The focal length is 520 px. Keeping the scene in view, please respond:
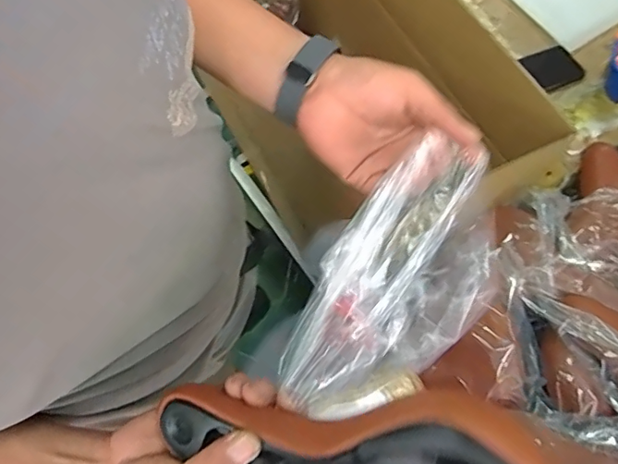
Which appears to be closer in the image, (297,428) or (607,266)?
(297,428)

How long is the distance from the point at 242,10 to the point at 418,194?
0.686ft

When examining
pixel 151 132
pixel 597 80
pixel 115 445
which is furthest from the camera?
pixel 597 80

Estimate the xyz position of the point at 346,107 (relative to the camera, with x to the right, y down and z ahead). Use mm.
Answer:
(28, -93, 394)

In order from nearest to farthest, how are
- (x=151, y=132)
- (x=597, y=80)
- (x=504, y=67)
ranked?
(x=151, y=132)
(x=504, y=67)
(x=597, y=80)

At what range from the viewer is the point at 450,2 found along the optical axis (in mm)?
842

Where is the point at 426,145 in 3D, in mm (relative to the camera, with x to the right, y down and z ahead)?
(81, -59, 362)

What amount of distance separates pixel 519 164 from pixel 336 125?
1.388ft

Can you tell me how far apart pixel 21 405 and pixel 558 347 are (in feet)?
2.065

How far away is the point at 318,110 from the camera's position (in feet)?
1.301

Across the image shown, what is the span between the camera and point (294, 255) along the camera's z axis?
1.182m

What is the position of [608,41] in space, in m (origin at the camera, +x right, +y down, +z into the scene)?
(0.538, -0.343, 0.950)

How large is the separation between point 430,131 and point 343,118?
0.069 metres

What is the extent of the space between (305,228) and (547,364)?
0.500 meters

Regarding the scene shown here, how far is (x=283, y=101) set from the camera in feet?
1.336

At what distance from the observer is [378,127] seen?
1.333 feet

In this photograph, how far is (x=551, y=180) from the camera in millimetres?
848

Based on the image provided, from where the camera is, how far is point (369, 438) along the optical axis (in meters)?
0.303

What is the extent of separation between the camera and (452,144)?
370 millimetres

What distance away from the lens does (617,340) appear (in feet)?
2.040

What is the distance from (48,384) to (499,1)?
39.86 inches

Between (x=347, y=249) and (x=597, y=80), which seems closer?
(x=347, y=249)

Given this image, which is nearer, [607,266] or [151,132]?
[151,132]
